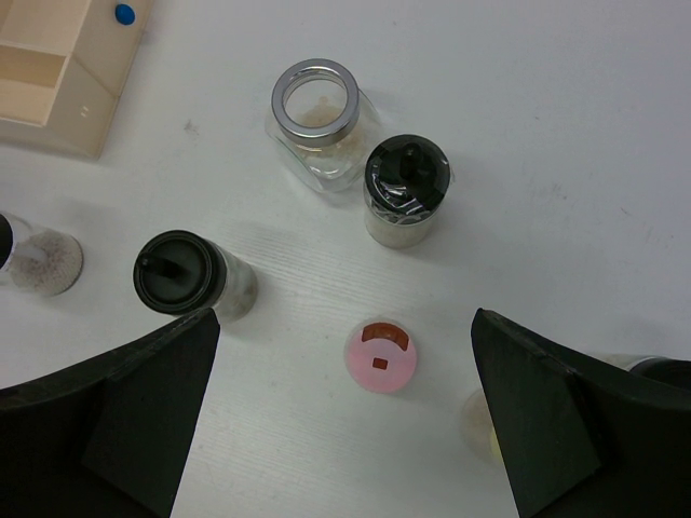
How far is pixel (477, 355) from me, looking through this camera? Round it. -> 14 centimetres
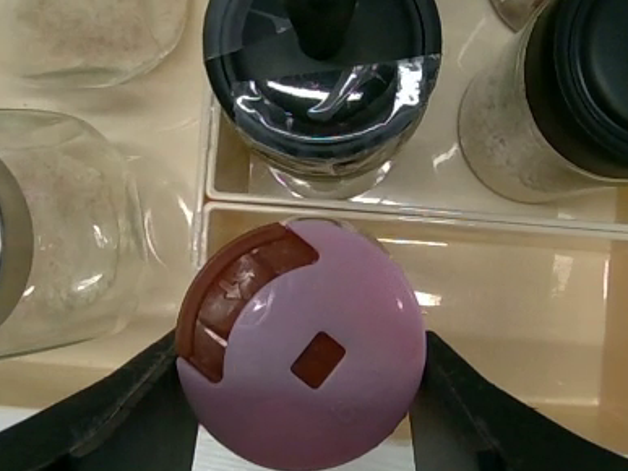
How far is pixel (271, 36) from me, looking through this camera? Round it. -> 16 centimetres
